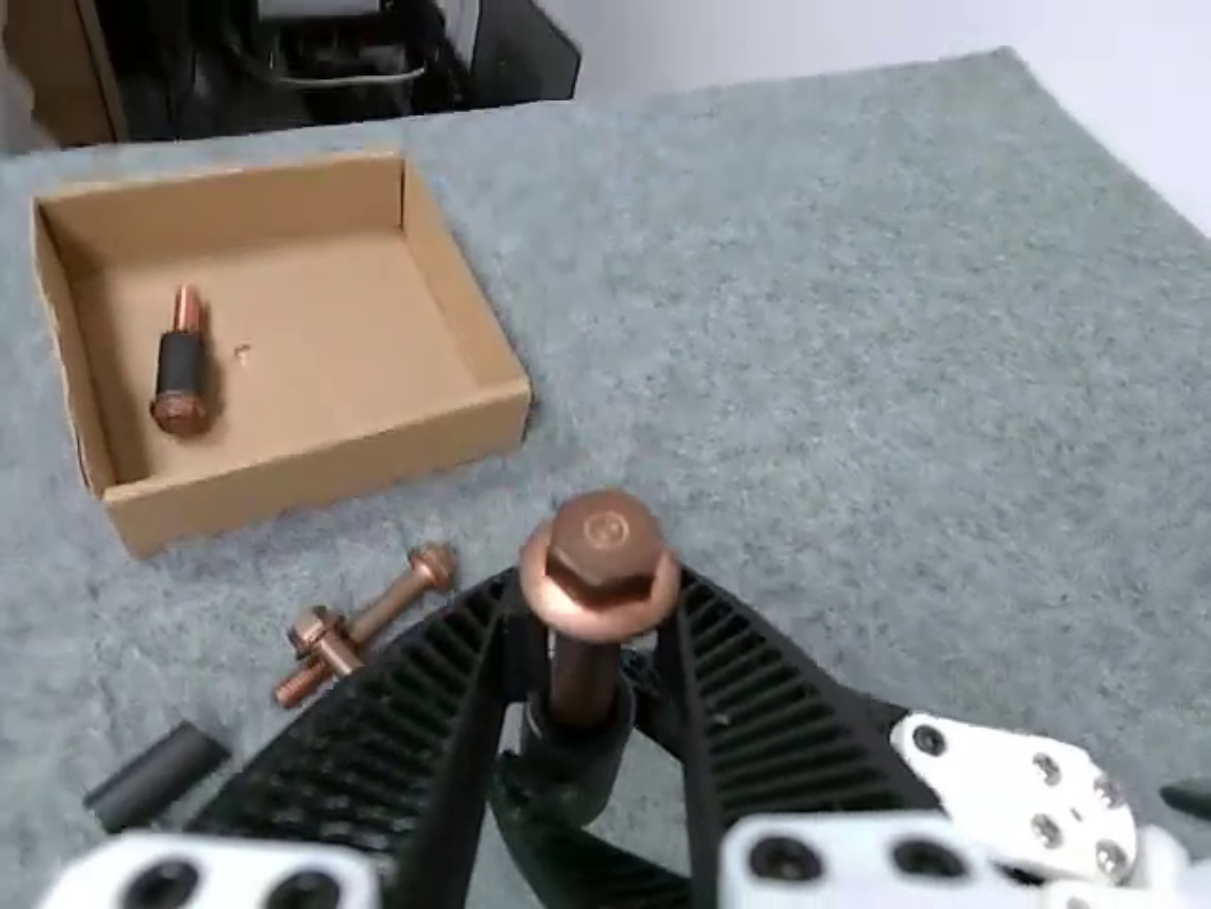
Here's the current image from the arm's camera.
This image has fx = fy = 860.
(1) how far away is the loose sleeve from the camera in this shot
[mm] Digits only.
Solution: 272
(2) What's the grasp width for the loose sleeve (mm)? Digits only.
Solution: 18
